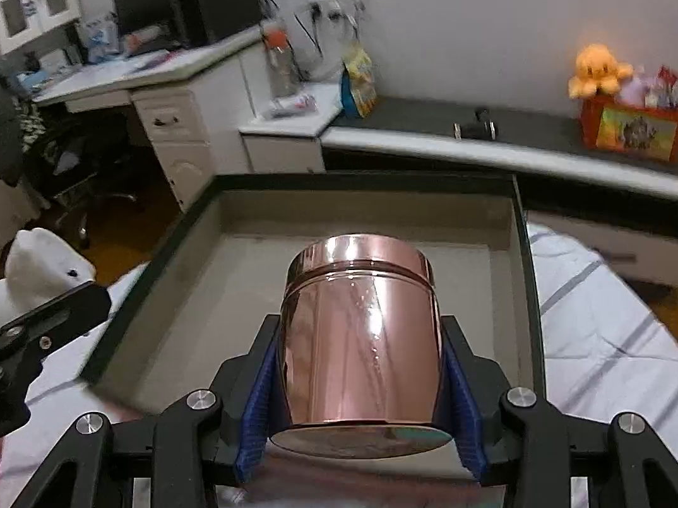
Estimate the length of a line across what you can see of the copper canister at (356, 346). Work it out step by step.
Actual size ≈ 4.0 cm
Edges: (280, 346), (440, 346)
Size in pixels = 440 − 280 = 160 px
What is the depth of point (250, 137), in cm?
125.6
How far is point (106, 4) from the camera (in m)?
1.570
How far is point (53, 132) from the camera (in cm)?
135.9
